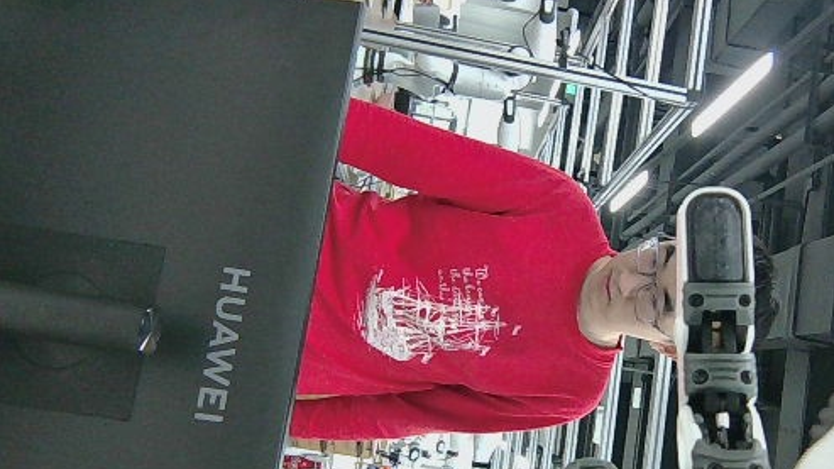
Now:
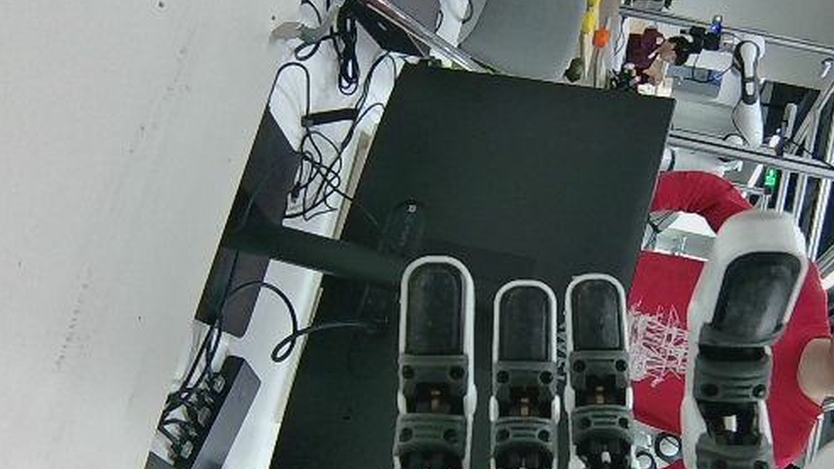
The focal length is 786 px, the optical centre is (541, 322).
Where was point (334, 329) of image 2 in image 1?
out of view
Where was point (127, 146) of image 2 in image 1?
out of view
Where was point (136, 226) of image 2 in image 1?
out of view
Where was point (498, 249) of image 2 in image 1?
[115, 230]
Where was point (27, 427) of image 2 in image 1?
out of view
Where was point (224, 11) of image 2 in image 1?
out of view
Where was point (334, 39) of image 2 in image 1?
out of view
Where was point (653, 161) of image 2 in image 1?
[335, 92]
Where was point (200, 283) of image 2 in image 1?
out of view
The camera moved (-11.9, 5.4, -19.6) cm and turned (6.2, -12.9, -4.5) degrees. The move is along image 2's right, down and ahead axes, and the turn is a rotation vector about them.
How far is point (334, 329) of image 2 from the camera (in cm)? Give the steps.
In image 1: out of view, so can't triangulate
Depth by eye ≈ 83.8 cm
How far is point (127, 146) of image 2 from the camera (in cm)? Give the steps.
In image 1: out of view, so can't triangulate
Depth by eye ≈ 52.9 cm
